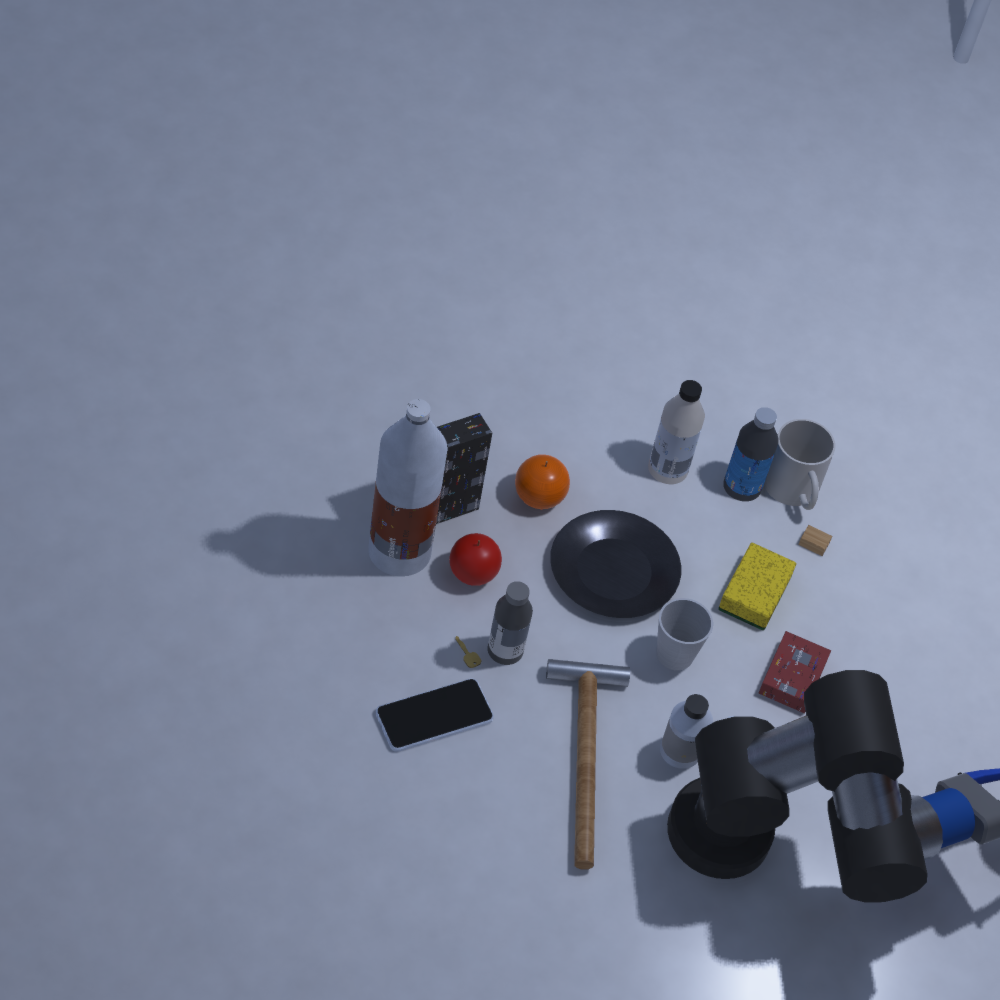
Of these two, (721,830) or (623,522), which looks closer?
(721,830)

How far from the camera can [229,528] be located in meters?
2.933

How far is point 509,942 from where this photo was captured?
260.5cm

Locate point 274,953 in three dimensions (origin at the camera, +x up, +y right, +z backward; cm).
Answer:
(-54.8, -27.3, -256.0)

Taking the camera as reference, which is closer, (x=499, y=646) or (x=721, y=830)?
(x=721, y=830)

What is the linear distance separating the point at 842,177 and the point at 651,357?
0.547 metres

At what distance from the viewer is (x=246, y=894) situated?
2.603 meters

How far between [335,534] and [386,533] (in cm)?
12.4

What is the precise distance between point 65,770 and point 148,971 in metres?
0.296

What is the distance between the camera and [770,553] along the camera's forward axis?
297.1 centimetres

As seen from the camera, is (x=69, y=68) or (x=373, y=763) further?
(x=69, y=68)

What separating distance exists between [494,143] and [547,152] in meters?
0.088

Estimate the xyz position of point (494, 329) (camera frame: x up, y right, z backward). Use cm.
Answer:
(25.9, -0.8, -321.3)

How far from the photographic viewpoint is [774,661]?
2870 millimetres

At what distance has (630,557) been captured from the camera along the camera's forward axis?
2977 millimetres

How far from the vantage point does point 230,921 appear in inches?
101.53

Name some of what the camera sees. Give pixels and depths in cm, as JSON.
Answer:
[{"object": "bottle", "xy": [752, 457], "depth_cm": 298.8}]

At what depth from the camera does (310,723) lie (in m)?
2.760
